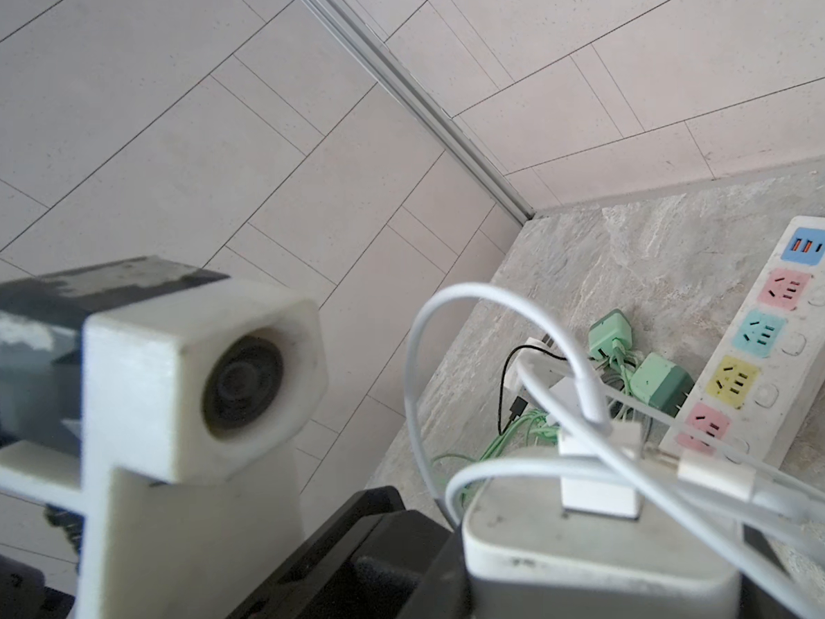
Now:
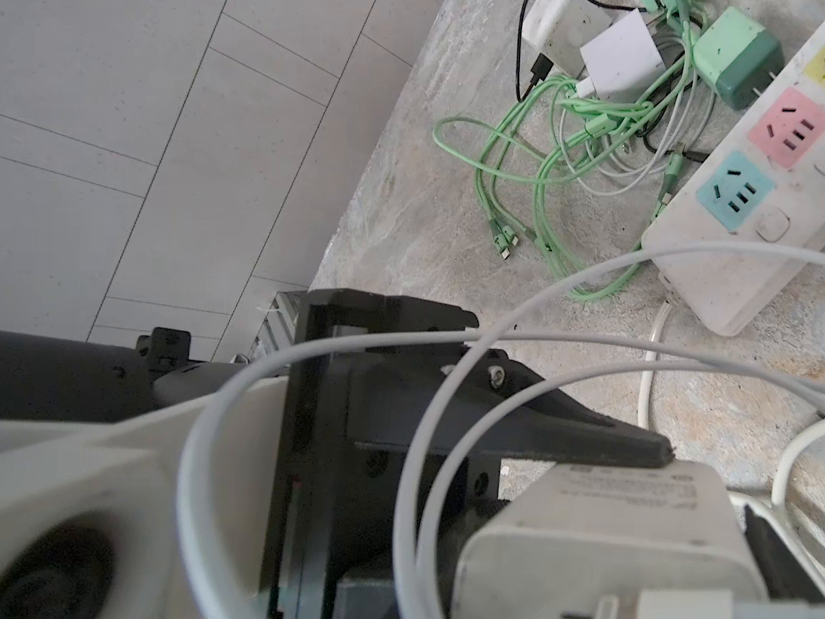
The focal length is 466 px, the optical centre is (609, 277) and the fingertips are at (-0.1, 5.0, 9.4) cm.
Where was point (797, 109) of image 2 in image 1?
[705, 416]
